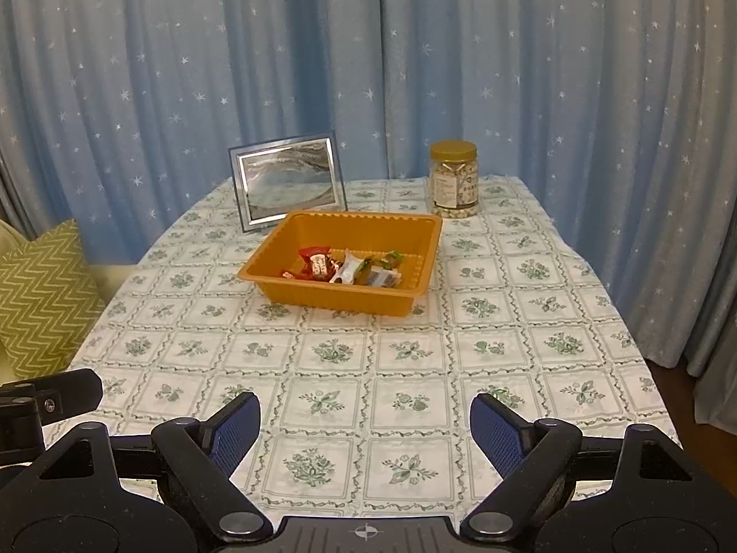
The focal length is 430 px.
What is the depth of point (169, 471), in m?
0.072
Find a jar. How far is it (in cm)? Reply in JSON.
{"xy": [453, 159], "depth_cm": 76.5}
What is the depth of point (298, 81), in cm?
97.2
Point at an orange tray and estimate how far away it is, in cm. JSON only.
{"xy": [365, 234], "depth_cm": 71.9}
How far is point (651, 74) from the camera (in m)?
0.818
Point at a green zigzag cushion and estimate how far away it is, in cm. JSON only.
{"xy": [39, 293], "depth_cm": 93.6}
